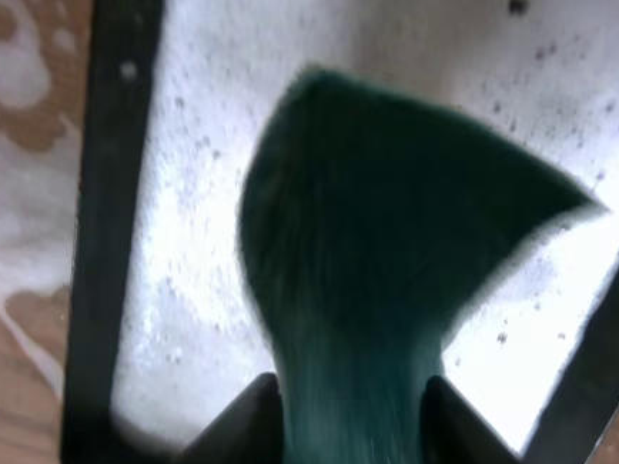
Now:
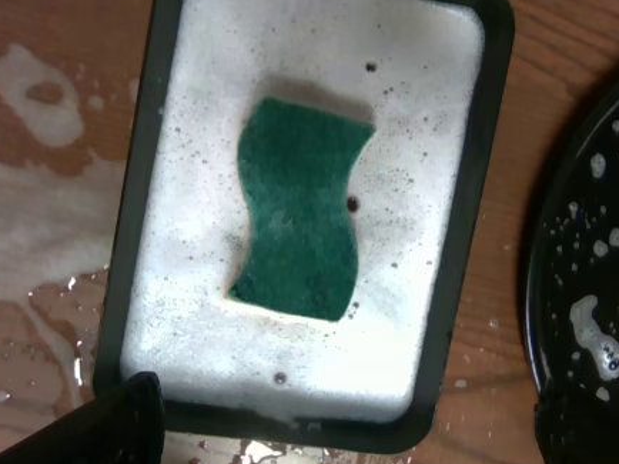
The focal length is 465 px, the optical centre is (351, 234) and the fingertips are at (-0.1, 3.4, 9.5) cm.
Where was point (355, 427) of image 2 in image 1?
out of view
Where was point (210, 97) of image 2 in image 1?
[234, 52]
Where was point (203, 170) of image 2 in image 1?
[211, 168]
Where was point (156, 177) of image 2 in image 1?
[145, 179]
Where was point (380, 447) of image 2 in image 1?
out of view
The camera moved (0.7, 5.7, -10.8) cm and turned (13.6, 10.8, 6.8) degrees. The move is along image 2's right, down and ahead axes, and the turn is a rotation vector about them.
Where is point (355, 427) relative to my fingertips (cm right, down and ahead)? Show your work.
In image 1: out of view, so can't triangulate
Depth by eye ≈ 28.1 cm
Right of the camera = (x - centre x) × depth / focal length = (355 - 351) × 28.1 / 465 = 0.2 cm
Down from the camera = (y - centre y) × depth / focal length = (427 - 234) × 28.1 / 465 = 11.7 cm
From the fingertips = (right, down, depth) - fingertips = (0.2, 11.7, 28.1) - (-0.1, 3.4, 9.5) = (0.3, 8.3, 18.6) cm
Between the fingers? no
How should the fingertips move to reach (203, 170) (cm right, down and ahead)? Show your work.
In image 1: (211, 168)
Lens distortion: small
With the camera's turn undone = (211, 168) rotated by (-13.6, -10.8, -6.8) degrees = (108, 302)
Disparity in y = 302 - 170 = 132 px
Pixels from centre = 302 - 234 = 68 px
Depth = (focal length × move down - pixels from centre × move ahead) / disparity = (465 × 5.7 - 68 × (-10.8)) / 132 = (2650.5 - (-734.4)) / 132 = 3384.9 / 132 = 25.6 cm
Right of the camera = (x - centre x) × depth / focal length = (203 - 351) × 25.6 / 465 = -8.1 cm
Down from the camera = (y - centre y) × depth / focal length = (170 - 234) × 25.6 / 465 = -3.5 cm
From the fingertips = (right, down, depth) - fingertips = (-8.1, -3.5, 25.6) - (-0.1, 3.4, 9.5) = (-8.0, -6.9, 16.1) cm
Between the fingers? no
